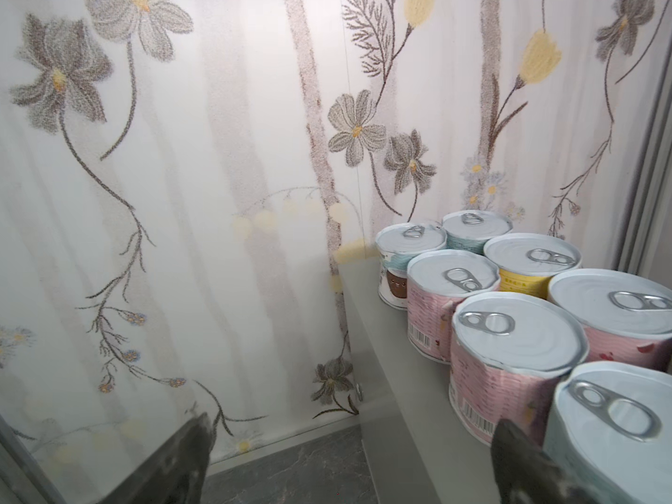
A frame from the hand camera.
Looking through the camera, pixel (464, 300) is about 0.226 meters away.
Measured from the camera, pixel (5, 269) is 0.427 meters away.
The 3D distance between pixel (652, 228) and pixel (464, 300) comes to 0.706 meters.
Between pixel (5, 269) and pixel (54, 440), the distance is 0.279 meters.
